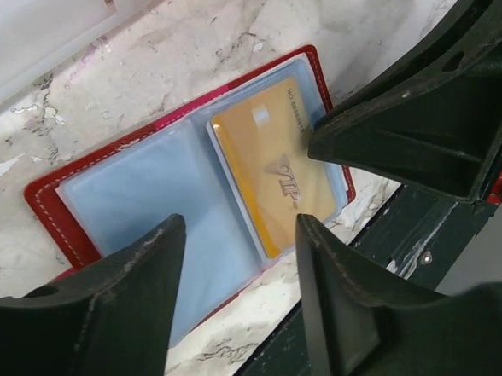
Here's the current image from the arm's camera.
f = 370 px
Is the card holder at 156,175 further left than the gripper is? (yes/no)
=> yes
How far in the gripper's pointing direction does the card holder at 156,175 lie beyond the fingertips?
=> 2.7 centimetres
